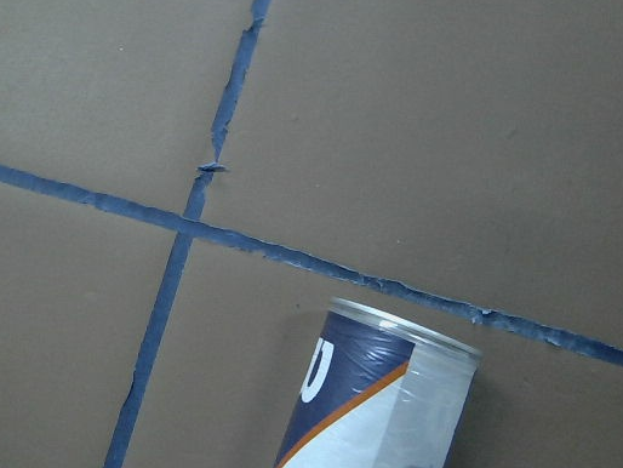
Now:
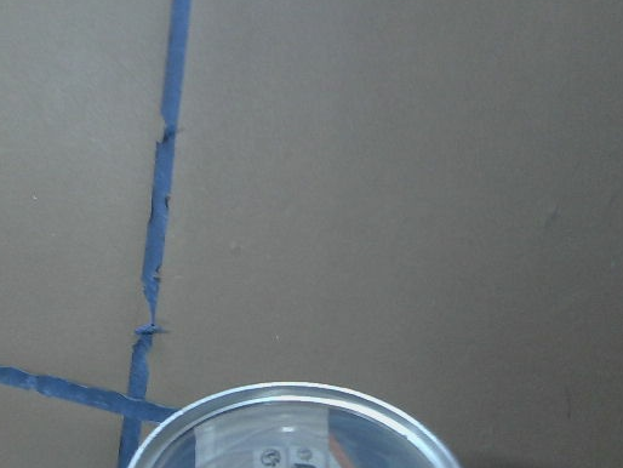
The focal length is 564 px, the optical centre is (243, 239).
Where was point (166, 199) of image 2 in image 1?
[244, 73]
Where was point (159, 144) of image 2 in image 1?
[245, 32]
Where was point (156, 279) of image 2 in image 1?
[225, 131]
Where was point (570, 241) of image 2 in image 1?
[523, 149]
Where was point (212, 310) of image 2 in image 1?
[269, 161]
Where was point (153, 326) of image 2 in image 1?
[215, 166]
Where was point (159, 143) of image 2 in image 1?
[245, 31]
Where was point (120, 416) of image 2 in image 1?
[174, 232]
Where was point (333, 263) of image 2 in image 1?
[368, 140]
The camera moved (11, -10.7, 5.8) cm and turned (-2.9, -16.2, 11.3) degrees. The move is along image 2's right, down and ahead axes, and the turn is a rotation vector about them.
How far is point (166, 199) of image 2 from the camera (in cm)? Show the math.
In image 1: (244, 73)
Lens distortion: small
Without the rotation = (244, 73) rotated by (2.9, 16.2, -11.3) degrees = (370, 22)
Parallax in x = 370 − 166 = 204 px
Pixels from centre = 370 − 243 = 127 px
Depth = (focal length × move right − pixels from centre × move ahead) ÷ parallax = (564 × 11 − 127 × 5.8) ÷ 204 = (6204 − 736.6) ÷ 204 = 5467.4 ÷ 204 = 26.8 cm
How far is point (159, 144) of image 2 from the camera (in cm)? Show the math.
In image 1: (245, 32)
Lens distortion: small
Without the rotation = (245, 32) rotated by (2.9, 16.2, -11.3) degrees = (363, -21)
Parallax in x = 363 − 159 = 204 px
Pixels from centre = 363 − 243 = 120 px
Depth = (focal length × move right − pixels from centre × move ahead) ÷ parallax = (564 × 11 − 120 × 5.8) ÷ 204 = (6204 − 696) ÷ 204 = 5508 ÷ 204 = 27.0 cm
